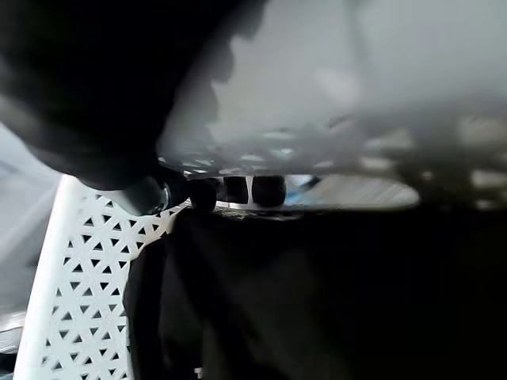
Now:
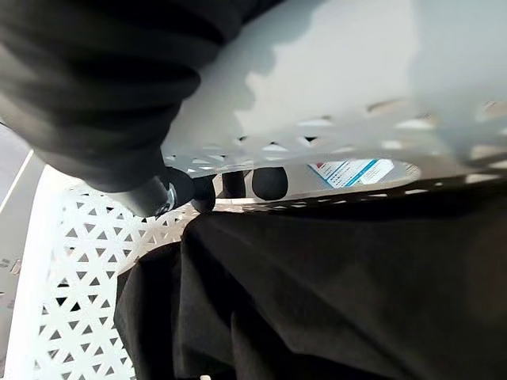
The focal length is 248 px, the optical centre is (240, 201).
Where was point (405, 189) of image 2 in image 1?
on the gripper
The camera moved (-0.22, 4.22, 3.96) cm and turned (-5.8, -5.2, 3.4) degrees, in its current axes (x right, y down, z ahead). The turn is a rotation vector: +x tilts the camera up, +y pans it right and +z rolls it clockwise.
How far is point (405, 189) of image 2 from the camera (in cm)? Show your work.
Match in image 1: it moves with the camera, so can't triangulate
Depth by eye ≈ 8.2 cm
